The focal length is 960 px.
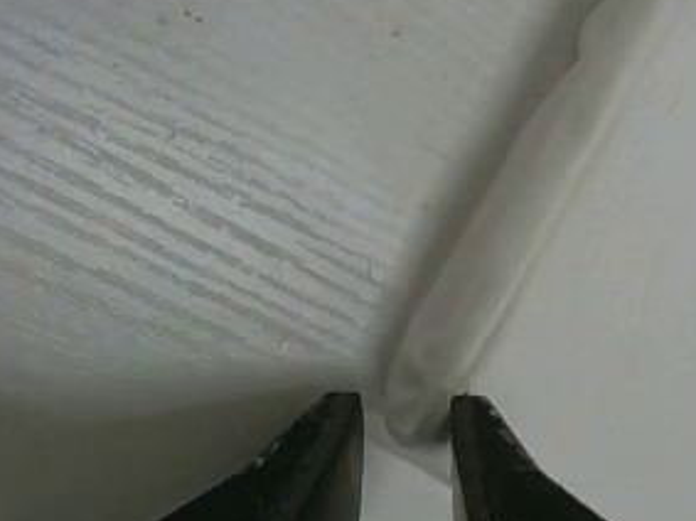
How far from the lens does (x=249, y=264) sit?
0.14m

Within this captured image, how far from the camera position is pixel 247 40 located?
13.9cm

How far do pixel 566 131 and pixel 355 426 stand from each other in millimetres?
69

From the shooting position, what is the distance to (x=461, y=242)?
164 millimetres

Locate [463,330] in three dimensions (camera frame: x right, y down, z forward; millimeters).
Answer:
(20, 12, 163)

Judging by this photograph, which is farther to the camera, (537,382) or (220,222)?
(537,382)

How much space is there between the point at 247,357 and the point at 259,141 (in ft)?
0.10

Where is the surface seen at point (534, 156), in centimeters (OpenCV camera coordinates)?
(3.3, -1.9, 17.0)

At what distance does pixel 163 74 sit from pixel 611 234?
92 millimetres

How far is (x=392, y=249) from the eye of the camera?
15.6cm

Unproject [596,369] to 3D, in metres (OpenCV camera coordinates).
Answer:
(0.049, 0.022, 0.185)

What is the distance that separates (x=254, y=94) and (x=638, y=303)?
0.09m

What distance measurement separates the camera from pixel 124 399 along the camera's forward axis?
0.13m

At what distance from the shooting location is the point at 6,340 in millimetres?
125

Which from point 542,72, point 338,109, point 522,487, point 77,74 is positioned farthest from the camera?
point 542,72

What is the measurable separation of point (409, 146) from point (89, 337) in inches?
2.31

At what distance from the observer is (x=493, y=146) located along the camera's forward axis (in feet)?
0.54

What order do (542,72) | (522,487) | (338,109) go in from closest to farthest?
(522,487)
(338,109)
(542,72)

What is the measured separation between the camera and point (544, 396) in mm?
178

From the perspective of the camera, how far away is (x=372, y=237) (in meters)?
0.15

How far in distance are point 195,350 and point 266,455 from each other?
0.091ft

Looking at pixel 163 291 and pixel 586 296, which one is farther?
pixel 586 296

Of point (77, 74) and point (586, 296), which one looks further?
point (586, 296)
